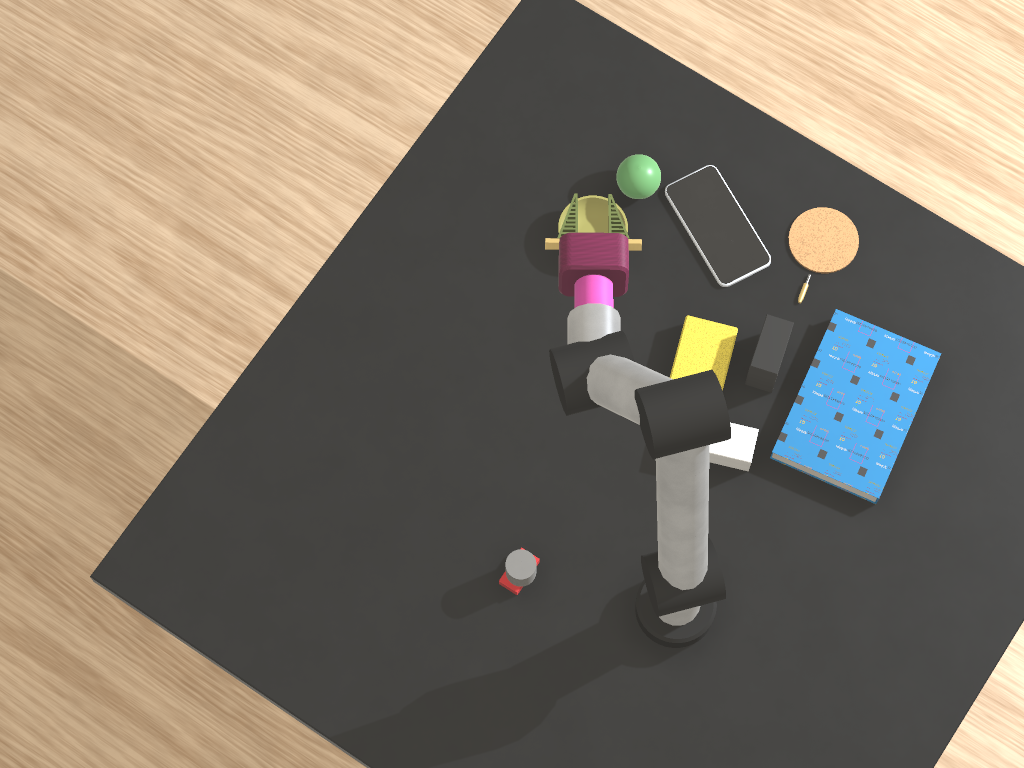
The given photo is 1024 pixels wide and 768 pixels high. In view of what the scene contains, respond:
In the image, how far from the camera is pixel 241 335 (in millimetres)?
3680

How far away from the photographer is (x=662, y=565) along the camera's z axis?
101.25 inches

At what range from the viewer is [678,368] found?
2851 mm

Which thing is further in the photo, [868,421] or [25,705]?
[25,705]

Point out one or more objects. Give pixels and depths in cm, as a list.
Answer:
- cylinder (520,567): 274.9 cm
- phone (717,226): 293.4 cm

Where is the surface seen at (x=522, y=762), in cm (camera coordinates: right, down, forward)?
(1.2, 44.6, 272.6)

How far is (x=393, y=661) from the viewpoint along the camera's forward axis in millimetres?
2766

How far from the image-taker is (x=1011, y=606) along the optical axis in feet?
9.12

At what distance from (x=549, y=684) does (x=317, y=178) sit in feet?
4.19

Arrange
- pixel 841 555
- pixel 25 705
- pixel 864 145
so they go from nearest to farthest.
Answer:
1. pixel 841 555
2. pixel 25 705
3. pixel 864 145

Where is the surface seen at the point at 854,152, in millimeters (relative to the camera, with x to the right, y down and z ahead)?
(559, -378, 3773)

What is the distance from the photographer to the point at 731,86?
12.511 ft

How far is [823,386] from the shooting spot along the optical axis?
284.5 cm

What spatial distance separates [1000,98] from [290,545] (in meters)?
1.60

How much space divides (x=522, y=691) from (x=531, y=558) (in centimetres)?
15.9

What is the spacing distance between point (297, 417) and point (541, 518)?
329 mm

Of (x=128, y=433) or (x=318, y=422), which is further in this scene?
(x=128, y=433)

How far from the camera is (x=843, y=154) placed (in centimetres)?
377.2
